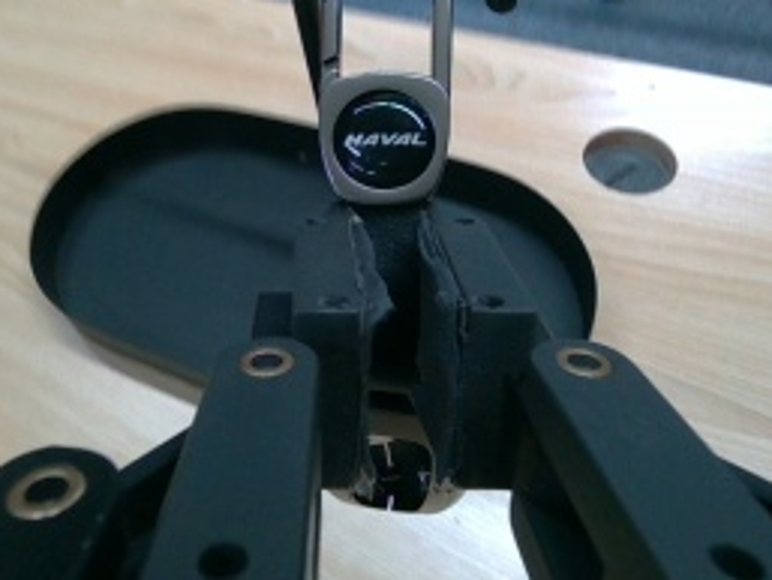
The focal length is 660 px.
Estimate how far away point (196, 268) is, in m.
0.360
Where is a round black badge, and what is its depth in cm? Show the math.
Pixel: (386, 136)
Endpoints: (334, 139), (434, 139)
Apparent size = 434 − 334 = 100 px
True size ≈ 1.6 cm
Depth = focal length × true size / apparent size = 660 × 1.6 / 100 = 10.6 cm
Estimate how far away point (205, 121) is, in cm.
40.2
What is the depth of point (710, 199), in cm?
34.7
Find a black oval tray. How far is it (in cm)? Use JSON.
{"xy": [172, 211], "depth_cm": 38.8}
